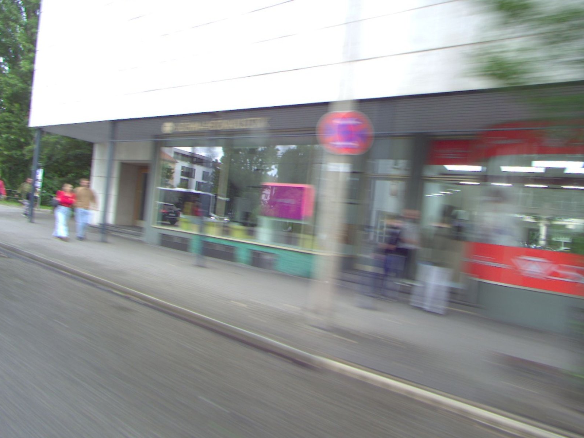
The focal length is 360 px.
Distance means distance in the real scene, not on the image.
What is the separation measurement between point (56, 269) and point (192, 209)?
732 cm

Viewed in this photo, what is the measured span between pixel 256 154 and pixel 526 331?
373 inches

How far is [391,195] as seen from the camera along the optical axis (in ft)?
35.3

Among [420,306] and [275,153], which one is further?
[275,153]

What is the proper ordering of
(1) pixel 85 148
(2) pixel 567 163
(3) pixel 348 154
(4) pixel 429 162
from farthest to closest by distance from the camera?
(1) pixel 85 148 > (4) pixel 429 162 > (2) pixel 567 163 > (3) pixel 348 154

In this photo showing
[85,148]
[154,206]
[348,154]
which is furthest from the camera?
[85,148]

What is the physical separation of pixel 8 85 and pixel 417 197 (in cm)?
2876

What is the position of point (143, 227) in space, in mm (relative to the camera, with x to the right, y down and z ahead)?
(-6140, 348, 15351)

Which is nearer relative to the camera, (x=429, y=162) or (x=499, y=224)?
(x=499, y=224)

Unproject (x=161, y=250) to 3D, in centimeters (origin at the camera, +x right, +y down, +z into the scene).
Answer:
(-390, 93, 1106)

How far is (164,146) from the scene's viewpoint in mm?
12720

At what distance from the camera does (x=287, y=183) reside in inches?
448

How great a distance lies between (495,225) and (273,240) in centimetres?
622

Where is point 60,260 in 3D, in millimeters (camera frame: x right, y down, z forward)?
(-4893, 856, 7911)

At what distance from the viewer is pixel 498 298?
6.58 metres

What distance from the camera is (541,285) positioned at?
20.4 ft

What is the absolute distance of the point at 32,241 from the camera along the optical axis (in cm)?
1007

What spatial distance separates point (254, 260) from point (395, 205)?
175 inches

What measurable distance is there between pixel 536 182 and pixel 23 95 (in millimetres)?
29818

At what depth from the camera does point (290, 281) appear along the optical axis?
8.24 m

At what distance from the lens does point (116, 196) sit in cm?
1522

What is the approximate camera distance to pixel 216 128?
29.0 ft

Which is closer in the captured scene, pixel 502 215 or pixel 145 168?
pixel 502 215
